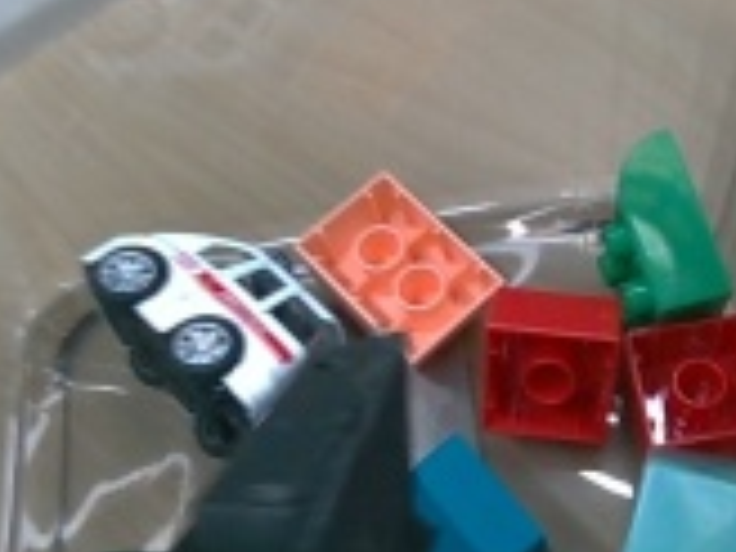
* **the toy car near x=199, y=325 z-depth (centimeters):** 24
* **nearest pick (the surface at x=83, y=307, the surface at x=585, y=549):** surface at x=585, y=549
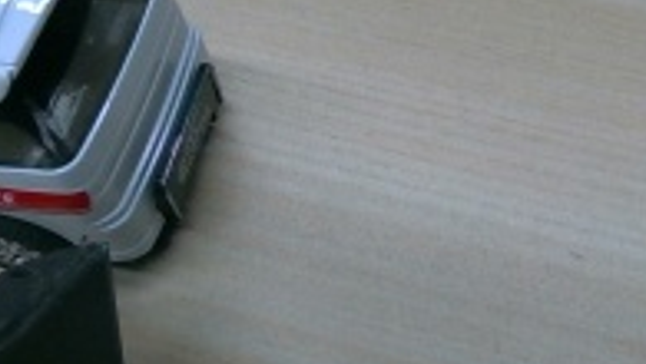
* **the surface at x=548, y=292 z-depth (centimeters):** 10
